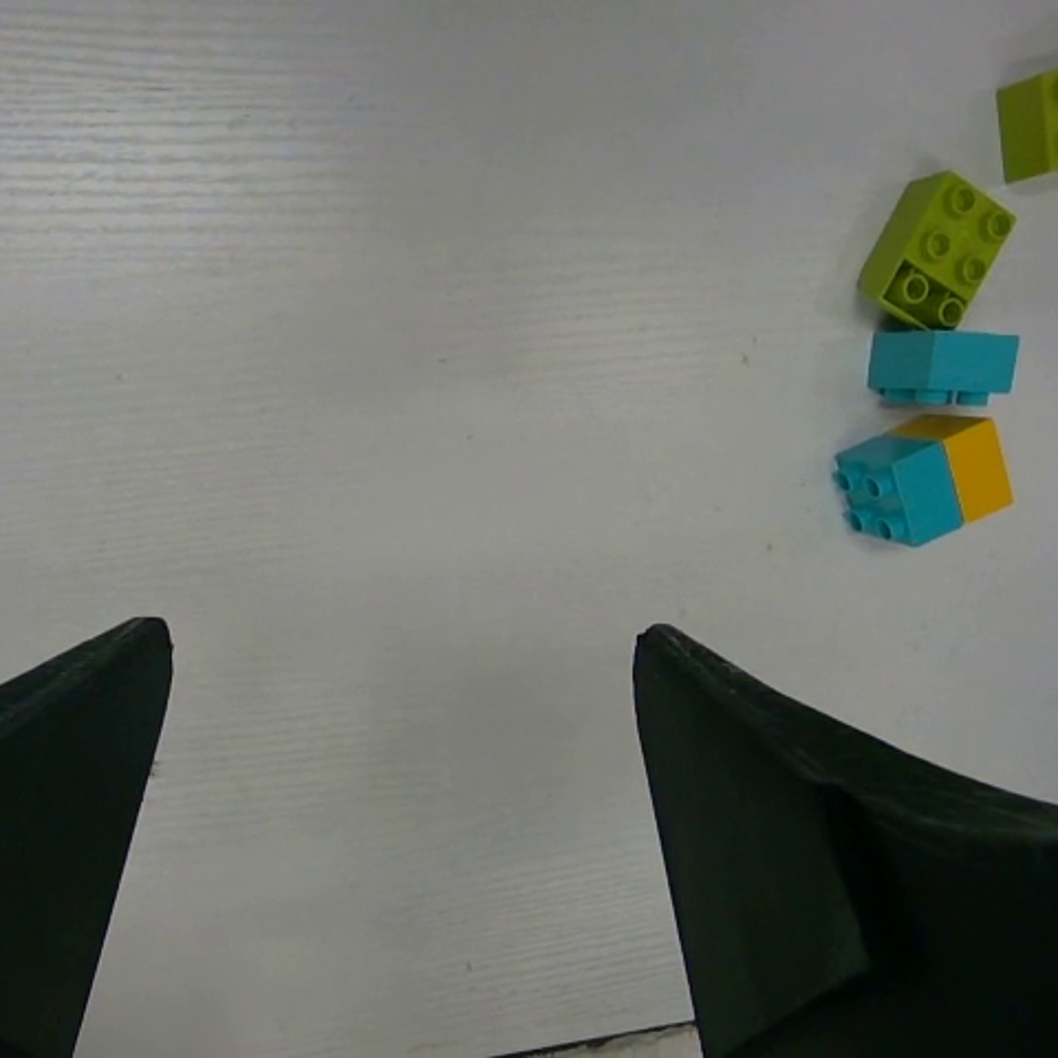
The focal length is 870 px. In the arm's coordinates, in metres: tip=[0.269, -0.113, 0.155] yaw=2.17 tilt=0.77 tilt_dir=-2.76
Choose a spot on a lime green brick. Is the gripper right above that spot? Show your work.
Lime green brick: at (933, 254)
Where the gripper would land: (329, 538)
Offset right in the picture ≈ 0.196 m
Offset up in the picture ≈ 0.094 m
Picture right, in the arm's axes = (cos(yaw), sin(yaw)) = (cos(2.17), sin(2.17)) = (-0.564, 0.826)
Picture up, in the arm's axes = (-sin(yaw), cos(yaw)) = (-0.826, -0.564)
Move = offset right * picture right + offset up * picture up = 0.196 * (-0.564, 0.826) + 0.094 * (-0.826, -0.564) = (-0.188, 0.109) m
Target = tip + move = (0.269, -0.113) + (-0.188, 0.109) = (0.081, -0.004) m
Length of the move = sqrt((-0.188)^2 + 0.109^2) = 0.217 m
Lined up (within 0.02 m)? 0.217 >= 0.02, so no
